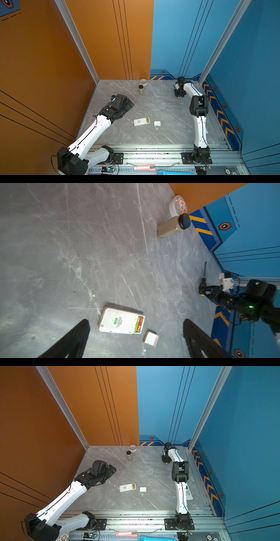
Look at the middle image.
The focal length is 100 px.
* **approach-axis distance from the jaw tips to the loose white cover at (151, 338):** 140 mm
* **the loose white cover at (151, 338) sideways distance from gripper:** 53 mm to the right
* **hand-cam up/down offset from the gripper axis to the loose white cover at (151, 338):** 269 mm down
